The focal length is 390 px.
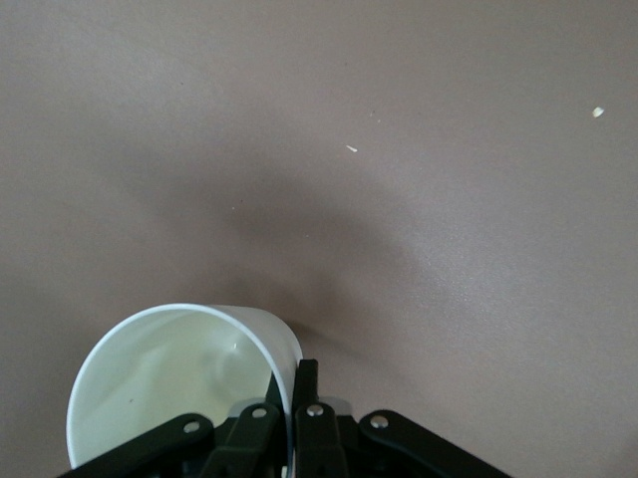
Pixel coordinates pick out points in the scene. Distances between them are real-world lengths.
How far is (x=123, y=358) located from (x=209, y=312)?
48mm

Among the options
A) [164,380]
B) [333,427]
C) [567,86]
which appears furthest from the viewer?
[567,86]

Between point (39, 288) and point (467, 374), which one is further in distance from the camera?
point (39, 288)

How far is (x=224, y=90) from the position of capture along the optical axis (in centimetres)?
21.4

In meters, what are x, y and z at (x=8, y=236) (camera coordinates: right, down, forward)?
(-0.188, -0.002, 0.229)

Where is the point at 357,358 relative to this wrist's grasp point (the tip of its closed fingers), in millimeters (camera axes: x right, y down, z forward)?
(30, 4, 47)

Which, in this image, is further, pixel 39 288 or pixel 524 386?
pixel 39 288

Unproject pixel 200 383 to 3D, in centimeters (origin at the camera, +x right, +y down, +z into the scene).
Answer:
(-6.2, 7.4, 19.9)

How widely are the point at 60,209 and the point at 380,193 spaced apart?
18.7cm

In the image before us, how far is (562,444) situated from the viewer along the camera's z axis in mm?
201

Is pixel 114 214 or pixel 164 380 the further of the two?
pixel 114 214

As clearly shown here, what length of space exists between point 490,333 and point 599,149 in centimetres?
11.0

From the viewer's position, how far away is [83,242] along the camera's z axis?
0.737 feet

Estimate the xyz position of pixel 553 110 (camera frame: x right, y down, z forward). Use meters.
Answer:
(0.120, -0.068, 0.198)

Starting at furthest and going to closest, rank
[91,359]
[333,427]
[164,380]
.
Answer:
1. [164,380]
2. [91,359]
3. [333,427]

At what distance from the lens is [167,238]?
0.219m

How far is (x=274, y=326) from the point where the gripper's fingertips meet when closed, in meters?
0.029

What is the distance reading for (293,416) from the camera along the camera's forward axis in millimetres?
124

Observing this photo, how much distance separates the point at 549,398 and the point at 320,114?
0.638 ft

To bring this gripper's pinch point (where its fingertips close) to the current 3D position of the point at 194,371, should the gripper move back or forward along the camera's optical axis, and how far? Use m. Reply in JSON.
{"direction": "forward", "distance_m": 0.033}

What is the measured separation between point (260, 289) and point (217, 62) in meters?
0.129

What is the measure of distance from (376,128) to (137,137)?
13.6 centimetres

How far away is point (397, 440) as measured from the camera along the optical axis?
0.101m

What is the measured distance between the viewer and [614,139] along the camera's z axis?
195 mm

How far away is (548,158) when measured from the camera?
7.81 inches

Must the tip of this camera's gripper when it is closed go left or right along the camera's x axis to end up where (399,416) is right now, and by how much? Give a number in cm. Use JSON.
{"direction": "right", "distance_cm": 3.3}

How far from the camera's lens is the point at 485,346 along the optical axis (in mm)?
204
